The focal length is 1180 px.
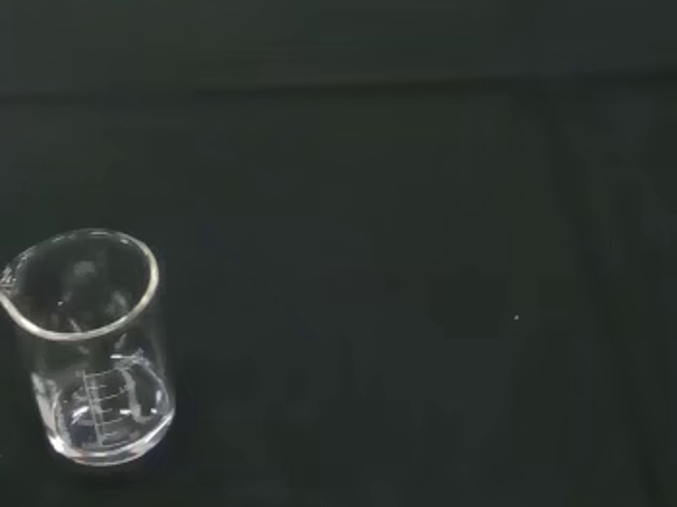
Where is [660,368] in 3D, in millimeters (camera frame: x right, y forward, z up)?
(165, 616, -59)

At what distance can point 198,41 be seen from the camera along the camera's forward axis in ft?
2.693

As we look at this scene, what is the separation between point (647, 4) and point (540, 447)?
0.408 metres

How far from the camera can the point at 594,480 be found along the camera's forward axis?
56.8cm

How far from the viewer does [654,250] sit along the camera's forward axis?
676mm

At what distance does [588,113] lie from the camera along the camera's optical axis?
2.508 feet

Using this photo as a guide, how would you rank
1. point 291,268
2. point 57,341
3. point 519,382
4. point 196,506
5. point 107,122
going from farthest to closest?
1. point 107,122
2. point 291,268
3. point 519,382
4. point 196,506
5. point 57,341

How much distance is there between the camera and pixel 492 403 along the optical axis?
59.9 cm

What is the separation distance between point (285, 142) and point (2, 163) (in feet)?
0.573

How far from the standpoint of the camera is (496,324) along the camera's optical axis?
63.6 cm

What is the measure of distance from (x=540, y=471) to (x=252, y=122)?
0.998 ft

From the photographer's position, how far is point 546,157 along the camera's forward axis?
733 millimetres

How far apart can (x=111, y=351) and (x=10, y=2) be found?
0.431m

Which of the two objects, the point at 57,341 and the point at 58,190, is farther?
the point at 58,190

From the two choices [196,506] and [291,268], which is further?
[291,268]

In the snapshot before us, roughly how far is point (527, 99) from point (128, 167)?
263 millimetres

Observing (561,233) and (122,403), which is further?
(561,233)

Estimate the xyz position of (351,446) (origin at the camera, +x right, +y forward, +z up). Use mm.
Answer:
(6, 581, -93)

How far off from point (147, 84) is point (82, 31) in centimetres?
8.1

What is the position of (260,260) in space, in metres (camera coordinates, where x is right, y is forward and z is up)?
(-0.044, 0.669, -0.004)

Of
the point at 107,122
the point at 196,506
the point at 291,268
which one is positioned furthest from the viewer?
the point at 107,122

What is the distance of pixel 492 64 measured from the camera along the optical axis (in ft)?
2.631

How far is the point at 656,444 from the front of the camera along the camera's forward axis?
0.583 meters
